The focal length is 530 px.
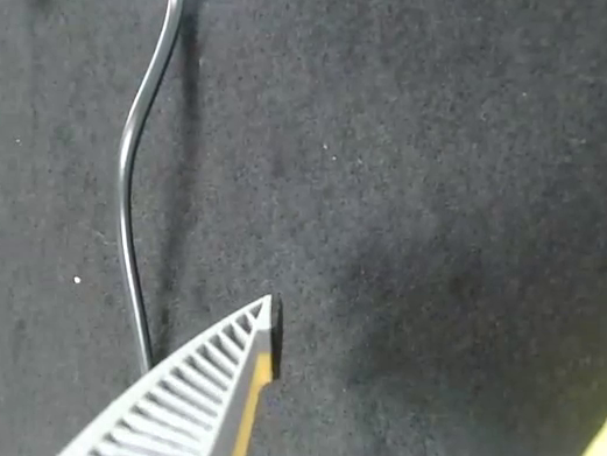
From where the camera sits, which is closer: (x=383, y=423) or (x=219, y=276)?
(x=383, y=423)

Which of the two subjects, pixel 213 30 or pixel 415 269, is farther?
pixel 213 30

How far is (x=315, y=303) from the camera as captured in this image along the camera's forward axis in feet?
0.48

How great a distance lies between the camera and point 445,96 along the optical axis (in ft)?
0.45

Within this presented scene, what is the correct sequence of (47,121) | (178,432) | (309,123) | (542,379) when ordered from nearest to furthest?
1. (178,432)
2. (542,379)
3. (309,123)
4. (47,121)

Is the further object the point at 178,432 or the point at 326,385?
the point at 326,385

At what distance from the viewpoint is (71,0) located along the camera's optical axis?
0.19 meters

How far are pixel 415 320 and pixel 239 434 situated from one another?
0.194ft

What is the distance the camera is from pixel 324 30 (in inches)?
5.99

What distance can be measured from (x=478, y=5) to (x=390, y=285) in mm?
76

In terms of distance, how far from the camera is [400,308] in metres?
0.14

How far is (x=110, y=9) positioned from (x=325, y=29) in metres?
0.08

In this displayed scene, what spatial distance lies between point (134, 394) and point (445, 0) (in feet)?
0.40

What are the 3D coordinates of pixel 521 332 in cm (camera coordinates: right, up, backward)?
(5.2, -2.5, -12.7)

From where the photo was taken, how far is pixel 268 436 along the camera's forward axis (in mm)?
147

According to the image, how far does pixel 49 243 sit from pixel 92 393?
0.05 metres

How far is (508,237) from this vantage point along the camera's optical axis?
12.9 cm

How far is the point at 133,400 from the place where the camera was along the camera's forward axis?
9.1 cm

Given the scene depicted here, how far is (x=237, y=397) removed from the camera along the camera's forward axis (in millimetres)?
94

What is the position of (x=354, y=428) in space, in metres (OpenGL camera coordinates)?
(0.013, -0.052, -0.139)

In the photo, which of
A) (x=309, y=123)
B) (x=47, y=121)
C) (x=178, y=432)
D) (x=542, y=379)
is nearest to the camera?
(x=178, y=432)

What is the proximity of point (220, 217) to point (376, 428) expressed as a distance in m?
0.07

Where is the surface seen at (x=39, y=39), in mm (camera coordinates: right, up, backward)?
(-96, 68, -192)
